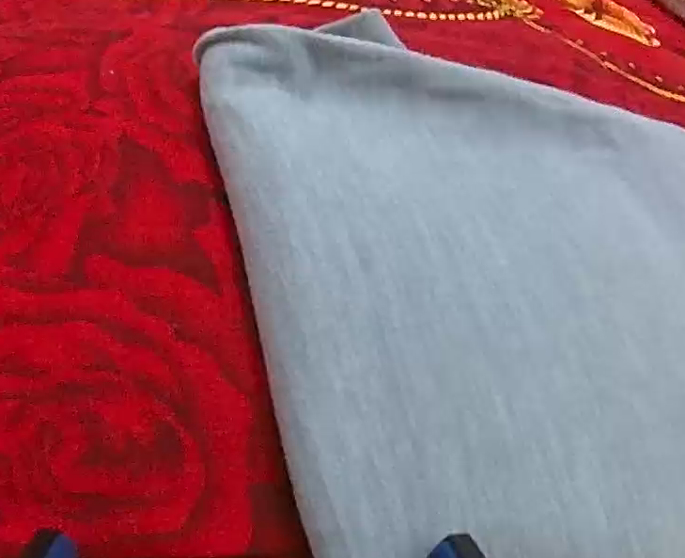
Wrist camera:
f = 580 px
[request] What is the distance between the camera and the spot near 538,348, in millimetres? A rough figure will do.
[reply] 150
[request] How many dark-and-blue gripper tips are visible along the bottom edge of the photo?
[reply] There are two gripper tips visible.
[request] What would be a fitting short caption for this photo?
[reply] Folded grey fabric on red rose-patterned cloth
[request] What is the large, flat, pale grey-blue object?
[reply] It is a piece of folded cloth.
